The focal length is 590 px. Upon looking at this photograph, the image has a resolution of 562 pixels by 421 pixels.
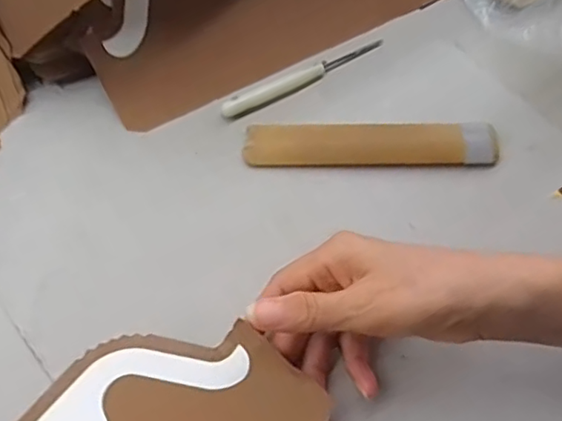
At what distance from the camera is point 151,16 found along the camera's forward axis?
15.78 inches

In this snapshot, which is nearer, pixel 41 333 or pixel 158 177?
pixel 41 333

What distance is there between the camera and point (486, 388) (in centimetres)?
35.2

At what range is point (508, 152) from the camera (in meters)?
0.410

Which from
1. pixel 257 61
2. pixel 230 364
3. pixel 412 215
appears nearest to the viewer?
pixel 230 364

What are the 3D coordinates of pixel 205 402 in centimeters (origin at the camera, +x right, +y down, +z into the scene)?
(-4.3, 11.0, 34.0)

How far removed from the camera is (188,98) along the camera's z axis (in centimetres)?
42.7

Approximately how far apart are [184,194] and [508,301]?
0.215 metres

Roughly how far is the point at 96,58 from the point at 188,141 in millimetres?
82

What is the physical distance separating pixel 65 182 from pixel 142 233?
64 mm

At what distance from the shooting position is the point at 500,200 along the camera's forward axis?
0.401 meters

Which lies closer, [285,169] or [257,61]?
[285,169]

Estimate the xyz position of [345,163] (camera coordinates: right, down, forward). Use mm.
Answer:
(44, -32, 405)

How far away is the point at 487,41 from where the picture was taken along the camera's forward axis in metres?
0.452

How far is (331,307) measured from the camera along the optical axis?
29.8 centimetres

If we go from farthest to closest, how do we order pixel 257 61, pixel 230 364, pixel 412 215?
pixel 257 61 > pixel 412 215 > pixel 230 364

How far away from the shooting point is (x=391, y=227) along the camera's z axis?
1.301 feet

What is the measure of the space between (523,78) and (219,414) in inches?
12.51

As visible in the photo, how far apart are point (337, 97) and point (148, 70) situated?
136mm

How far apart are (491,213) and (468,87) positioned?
103 mm

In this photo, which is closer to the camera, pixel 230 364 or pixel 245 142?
pixel 230 364

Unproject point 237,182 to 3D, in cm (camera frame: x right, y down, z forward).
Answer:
(-2.9, -1.9, 39.8)

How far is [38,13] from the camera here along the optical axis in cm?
38.1
